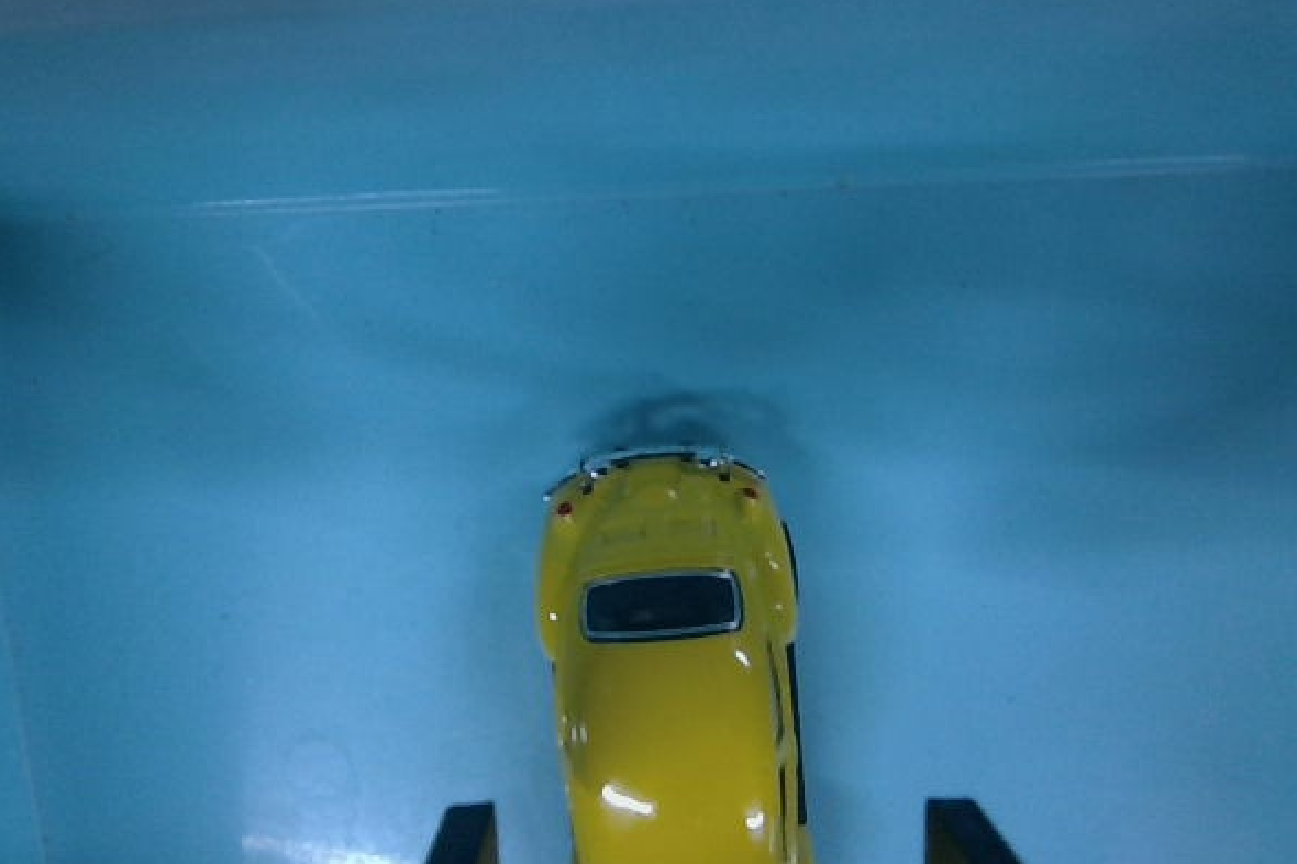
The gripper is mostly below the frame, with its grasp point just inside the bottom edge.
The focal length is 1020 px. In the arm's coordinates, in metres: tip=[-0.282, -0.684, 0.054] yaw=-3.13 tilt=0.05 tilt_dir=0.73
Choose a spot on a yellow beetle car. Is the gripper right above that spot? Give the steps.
Yellow beetle car: pixel (664, 601)
Where the gripper would land: (707, 843)
Offset right in the picture ≈ -0.007 m
Offset up in the picture ≈ 0.038 m
Picture right, in the arm's axes = (cos(yaw), sin(yaw)) = (cos(-3.13), sin(-3.13)) = (-1.000, -0.012)
Picture up, in the arm's axes = (-sin(yaw), cos(yaw)) = (0.012, -1.000)
Move = offset right × picture right + offset up × picture up = -0.007 × (-1.000, -0.012) + 0.038 × (0.012, -1.000) = (0.007, -0.038) m
Goal = tip + move = (-0.282, -0.684) + (0.007, -0.038) = (-0.275, -0.722) m
Length of the move = √(0.007² + (-0.038)²) = 0.039 m
Lined up (within 0.02 m)? 0.039 ≥ 0.02, so no
